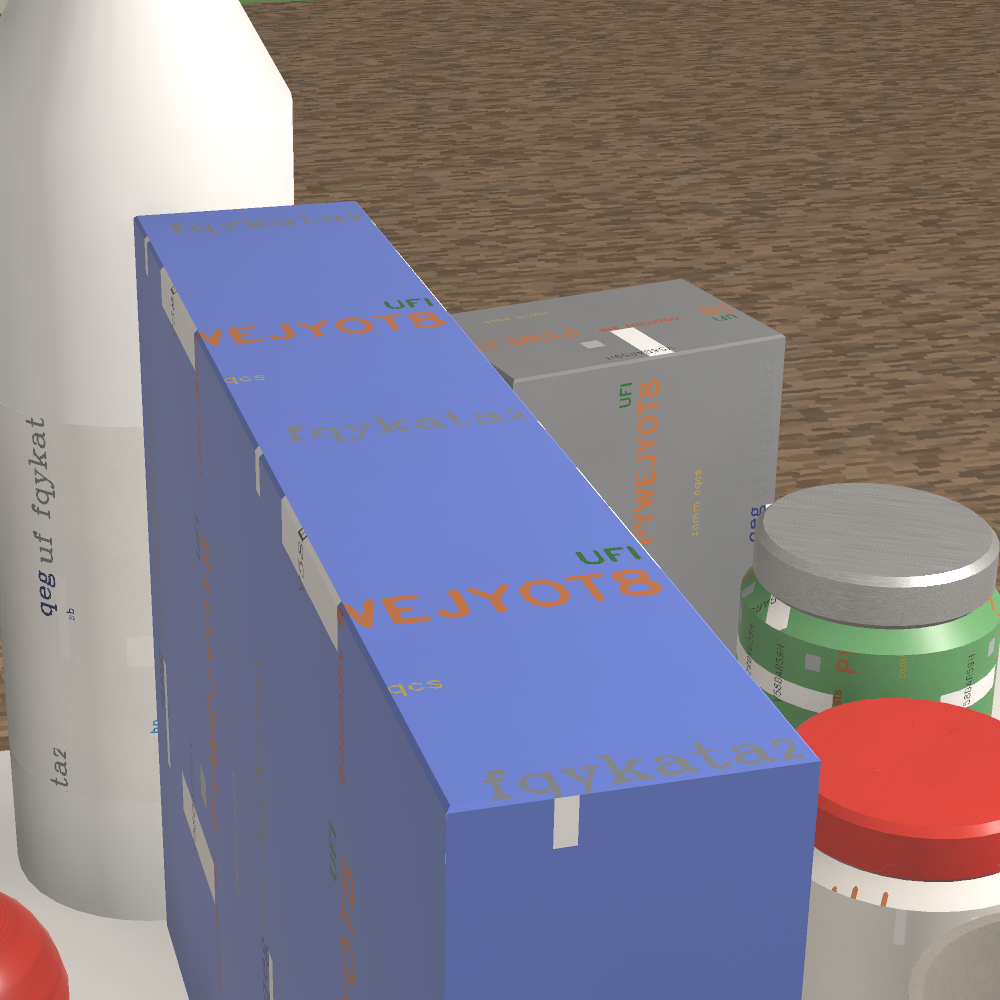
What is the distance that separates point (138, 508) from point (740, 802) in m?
0.316

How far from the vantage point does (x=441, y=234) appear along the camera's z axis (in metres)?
3.559

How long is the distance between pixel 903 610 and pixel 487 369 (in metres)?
0.159

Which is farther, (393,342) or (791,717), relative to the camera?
(791,717)

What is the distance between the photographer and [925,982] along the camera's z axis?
0.509 metres

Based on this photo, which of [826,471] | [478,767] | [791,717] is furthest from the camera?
[826,471]

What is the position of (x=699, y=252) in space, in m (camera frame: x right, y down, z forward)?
(0.295, -0.366, 3.499)

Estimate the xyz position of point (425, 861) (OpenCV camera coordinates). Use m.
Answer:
(-0.011, 0.054, 0.355)

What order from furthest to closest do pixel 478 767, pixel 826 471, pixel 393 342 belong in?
1. pixel 826 471
2. pixel 393 342
3. pixel 478 767

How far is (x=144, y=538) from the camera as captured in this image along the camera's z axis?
640 millimetres

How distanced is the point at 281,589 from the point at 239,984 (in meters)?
0.146

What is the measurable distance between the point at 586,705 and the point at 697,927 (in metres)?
0.038

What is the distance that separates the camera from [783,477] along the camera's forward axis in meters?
2.727

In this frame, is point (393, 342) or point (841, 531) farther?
point (841, 531)

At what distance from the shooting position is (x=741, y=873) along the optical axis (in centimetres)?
35.8

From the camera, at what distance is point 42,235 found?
0.609 metres

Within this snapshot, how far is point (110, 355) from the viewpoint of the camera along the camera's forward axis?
61.8cm

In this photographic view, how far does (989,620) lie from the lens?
0.624 meters

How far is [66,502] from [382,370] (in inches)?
6.61

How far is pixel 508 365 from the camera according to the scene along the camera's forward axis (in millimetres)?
657

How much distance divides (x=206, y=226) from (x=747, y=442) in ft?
0.605

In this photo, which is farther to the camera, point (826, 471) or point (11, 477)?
point (826, 471)

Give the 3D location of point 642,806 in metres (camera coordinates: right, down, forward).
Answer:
(0.021, 0.045, 0.348)
